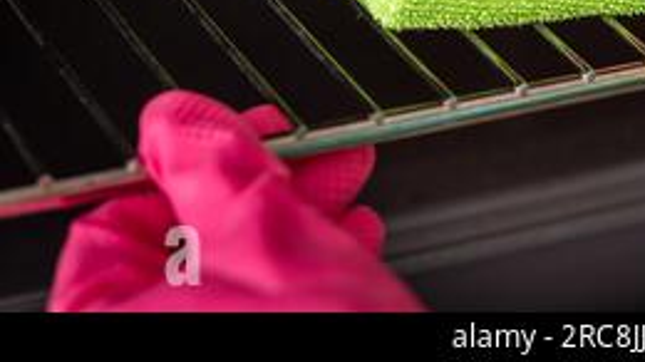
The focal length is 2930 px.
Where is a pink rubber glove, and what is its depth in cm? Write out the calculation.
Position in the image: (229, 221)
Opposite edges: (75, 221), (383, 231)
Span in the image = sqrt((383 - 75)^2 + (231 - 221)^2) = 308 px
True span: about 8.9 cm
Distance = focal length * true span / span in the image = 2930 * 8.9 / 308 = 84.7 cm
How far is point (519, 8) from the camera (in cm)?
95.1
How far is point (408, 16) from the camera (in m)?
0.938
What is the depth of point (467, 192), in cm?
98.1
